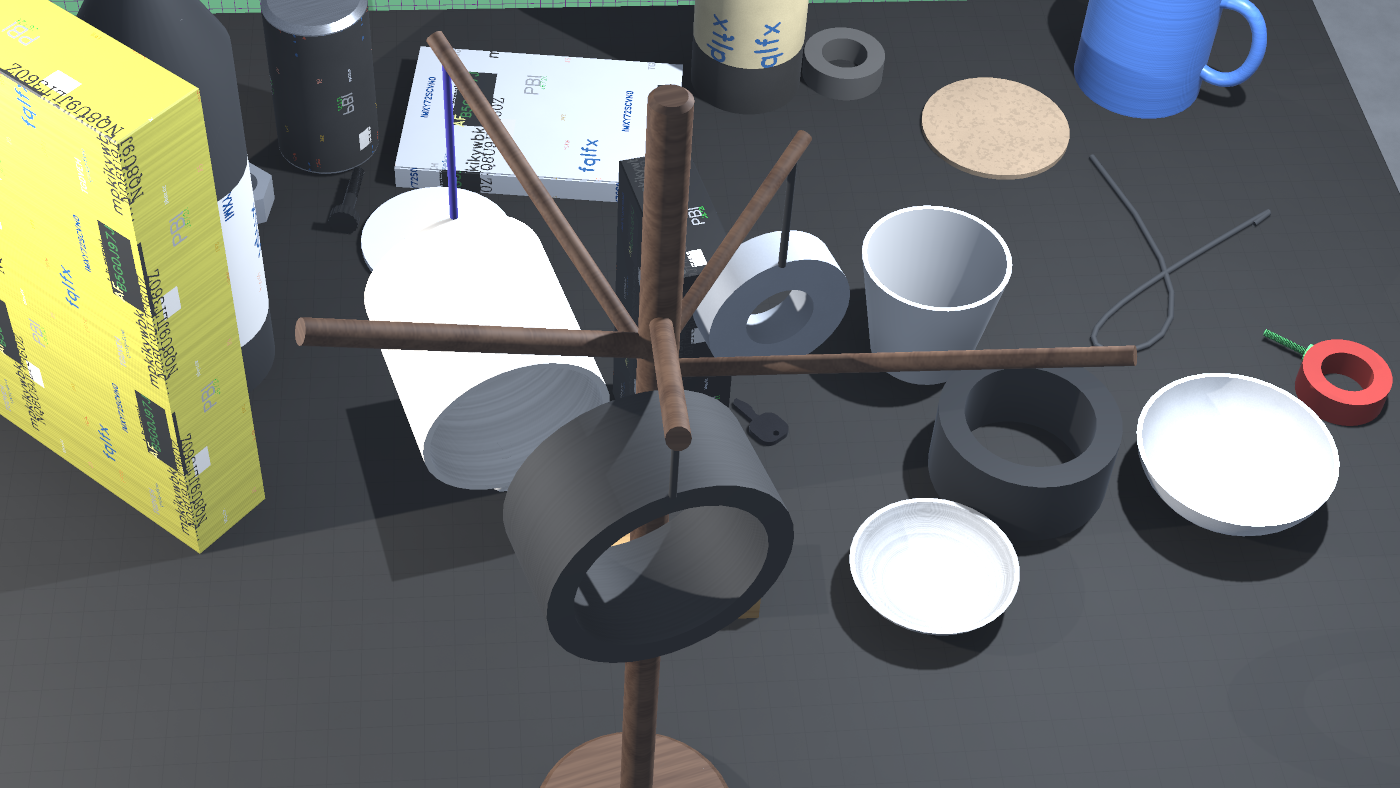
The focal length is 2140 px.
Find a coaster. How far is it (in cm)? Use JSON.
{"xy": [995, 128], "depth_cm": 146.0}
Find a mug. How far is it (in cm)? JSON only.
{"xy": [1157, 53], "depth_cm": 143.9}
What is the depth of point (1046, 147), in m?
1.450
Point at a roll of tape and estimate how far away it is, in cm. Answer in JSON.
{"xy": [663, 567], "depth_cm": 82.3}
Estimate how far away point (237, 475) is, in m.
1.183
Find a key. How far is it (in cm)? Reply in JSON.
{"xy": [763, 424], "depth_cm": 127.1}
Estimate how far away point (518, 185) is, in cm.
139.2
